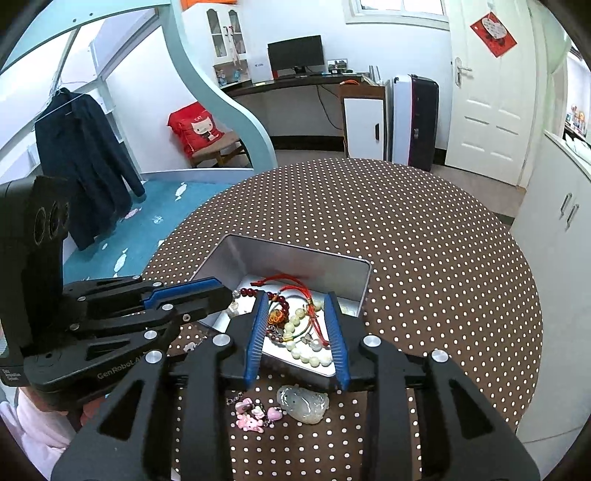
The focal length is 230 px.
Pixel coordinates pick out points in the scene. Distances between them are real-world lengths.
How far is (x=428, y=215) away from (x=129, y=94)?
6.023ft

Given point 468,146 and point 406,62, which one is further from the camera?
point 468,146

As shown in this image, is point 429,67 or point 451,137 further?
point 451,137

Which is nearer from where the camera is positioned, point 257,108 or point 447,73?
point 447,73

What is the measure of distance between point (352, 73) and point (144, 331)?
1804 mm

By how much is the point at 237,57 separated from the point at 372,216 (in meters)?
2.231

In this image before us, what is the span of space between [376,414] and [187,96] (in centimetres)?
213.3

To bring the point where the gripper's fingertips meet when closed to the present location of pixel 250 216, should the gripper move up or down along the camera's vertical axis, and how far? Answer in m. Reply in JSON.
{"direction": "up", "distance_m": 0.076}

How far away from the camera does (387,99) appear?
1254mm

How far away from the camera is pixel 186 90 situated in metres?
1.449

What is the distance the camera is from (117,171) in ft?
3.165

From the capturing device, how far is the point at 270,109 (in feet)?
7.041

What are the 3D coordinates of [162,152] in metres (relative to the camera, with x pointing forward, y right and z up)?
(1.477, -1.045, 0.699)

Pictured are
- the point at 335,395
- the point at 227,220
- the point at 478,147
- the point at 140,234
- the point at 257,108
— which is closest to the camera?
the point at 335,395

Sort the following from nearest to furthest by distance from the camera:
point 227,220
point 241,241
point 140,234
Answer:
1. point 241,241
2. point 227,220
3. point 140,234

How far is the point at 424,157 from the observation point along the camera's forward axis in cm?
143.3

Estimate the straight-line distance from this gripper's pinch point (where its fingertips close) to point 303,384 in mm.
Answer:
92

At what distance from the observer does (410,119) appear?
1.281m

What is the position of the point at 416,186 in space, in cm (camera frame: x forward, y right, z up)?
(34.4, 20.6, 9.4)

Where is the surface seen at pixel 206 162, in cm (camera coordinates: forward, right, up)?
(189.9, -81.7, 71.9)

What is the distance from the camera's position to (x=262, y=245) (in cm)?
21.1

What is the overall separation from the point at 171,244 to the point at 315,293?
0.258 meters

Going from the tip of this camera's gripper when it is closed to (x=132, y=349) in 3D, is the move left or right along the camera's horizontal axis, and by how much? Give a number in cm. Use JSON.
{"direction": "left", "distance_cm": 7.1}

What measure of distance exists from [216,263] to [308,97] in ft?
7.264

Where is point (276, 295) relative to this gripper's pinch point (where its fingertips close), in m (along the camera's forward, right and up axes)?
(0.100, -0.020, -0.018)

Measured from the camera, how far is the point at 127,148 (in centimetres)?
115.6

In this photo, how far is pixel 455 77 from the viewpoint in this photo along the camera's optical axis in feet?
3.596
